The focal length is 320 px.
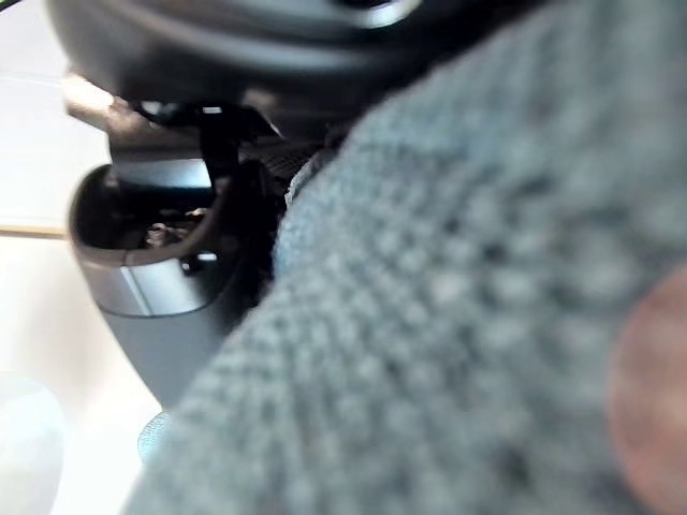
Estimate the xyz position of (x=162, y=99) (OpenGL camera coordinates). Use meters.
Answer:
(-0.030, 0.026, -0.051)

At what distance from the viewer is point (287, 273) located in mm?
60

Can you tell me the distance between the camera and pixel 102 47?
0.043 m

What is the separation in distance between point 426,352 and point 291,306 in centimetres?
2.7

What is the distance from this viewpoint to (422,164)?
0.179 feet

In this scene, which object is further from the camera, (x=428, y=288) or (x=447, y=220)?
(x=447, y=220)

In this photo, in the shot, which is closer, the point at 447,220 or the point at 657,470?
the point at 657,470

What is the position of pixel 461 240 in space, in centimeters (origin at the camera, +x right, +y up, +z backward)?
(2.2, 0.4, -6.6)

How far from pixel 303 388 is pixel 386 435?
0.062 feet

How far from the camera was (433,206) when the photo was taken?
6.7 cm

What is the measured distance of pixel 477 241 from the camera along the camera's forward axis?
0.211ft

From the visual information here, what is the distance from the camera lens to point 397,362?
2.44 inches

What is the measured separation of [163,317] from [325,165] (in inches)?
1.55

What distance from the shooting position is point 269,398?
64 millimetres

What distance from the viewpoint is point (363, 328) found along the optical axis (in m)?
0.065
